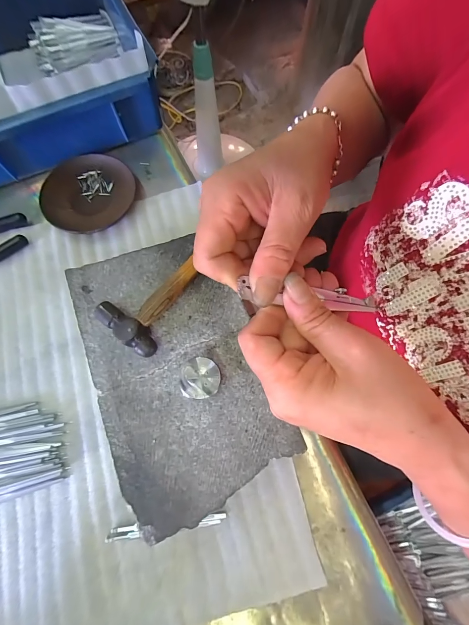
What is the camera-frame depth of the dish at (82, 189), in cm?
36.7
